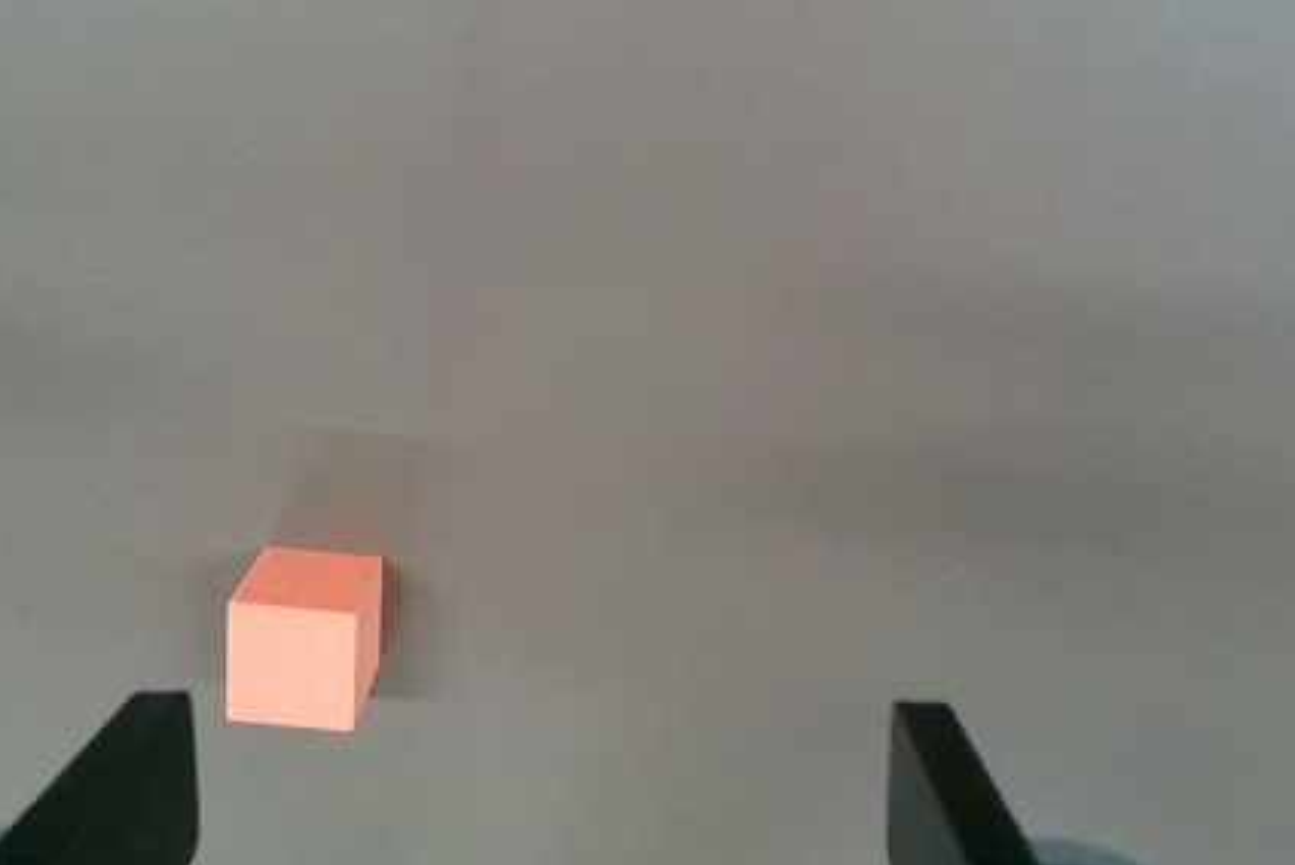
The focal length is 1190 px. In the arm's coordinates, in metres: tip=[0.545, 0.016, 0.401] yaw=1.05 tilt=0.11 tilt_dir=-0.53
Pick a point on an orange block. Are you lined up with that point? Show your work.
Orange block: pixel (300, 606)
Going straight down, the gripper lands at: (600, 223)
Offset right in the picture ~ -0.141 m
Offset up in the picture ~ -0.170 m
Picture right, in the arm's axes = (cos(yaw), sin(yaw)) = (cos(1.05), sin(1.05)) = (0.498, 0.867)
Picture up, in the arm's axes = (-sin(yaw), cos(yaw)) = (-0.867, 0.498)
Move = offset right * picture right + offset up * picture up = -0.141 * (0.498, 0.867) + (-0.170) * (-0.867, 0.498) = (0.077, -0.207) m
Goal = tip + move = (0.545, 0.016) + (0.077, -0.207) = (0.622, -0.191) m
Length of the move = sqrt(0.077**2 + (-0.207)**2) = 0.221 m
Lined up (within 0.02 m)? 0.221 >= 0.02, so no
